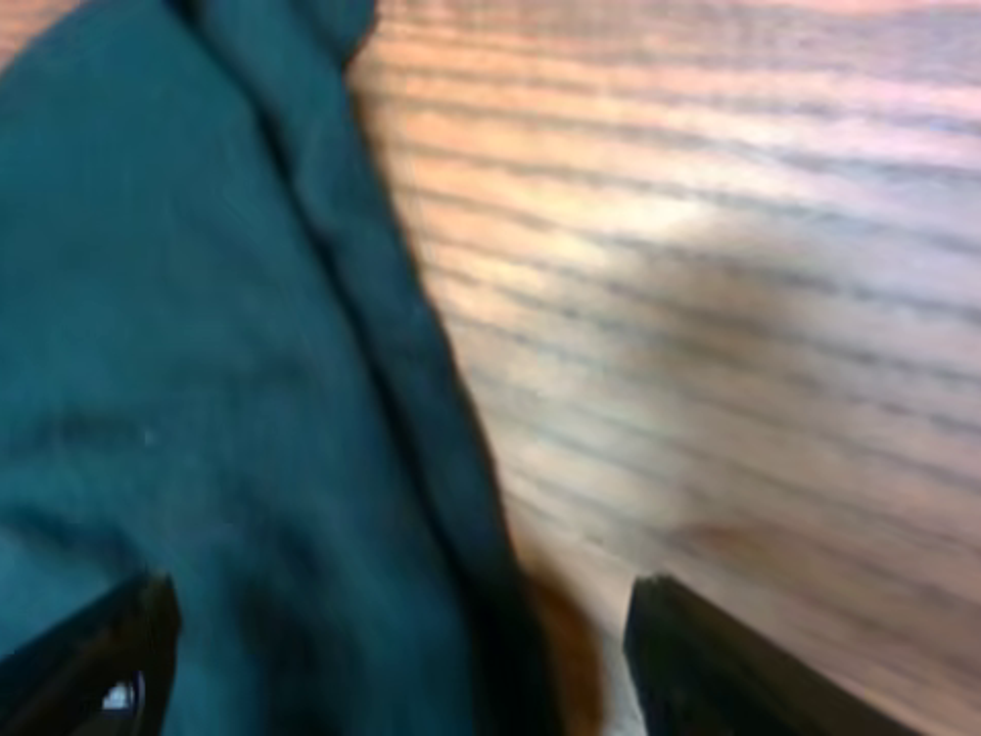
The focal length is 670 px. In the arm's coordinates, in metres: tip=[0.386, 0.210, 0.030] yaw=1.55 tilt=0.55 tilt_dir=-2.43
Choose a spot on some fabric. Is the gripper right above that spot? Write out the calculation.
Fabric: at (109, 375)
Spot straight below the gripper: (467, 546)
Error right in the picture ≈ -0.079 m
Error up in the picture ≈ 0.030 m
Picture right, in the arm's axes = (cos(yaw), sin(yaw)) = (cos(1.55), sin(1.55)) = (0.021, 1.000)
Picture up, in the arm's axes = (-sin(yaw), cos(yaw)) = (-1.000, 0.021)
Move = error right · picture right + error up · picture up = -0.079 · (0.021, 1.000) + 0.030 · (-1.000, 0.021) = (-0.032, -0.078) m
Goal = tip + move = (0.386, 0.210) + (-0.032, -0.078) = (0.354, 0.132) m
Length of the move = √((-0.032)² + (-0.078)²) = 0.084 m
Lined up (within 0.02 m)? 0.084 ≥ 0.02, so no
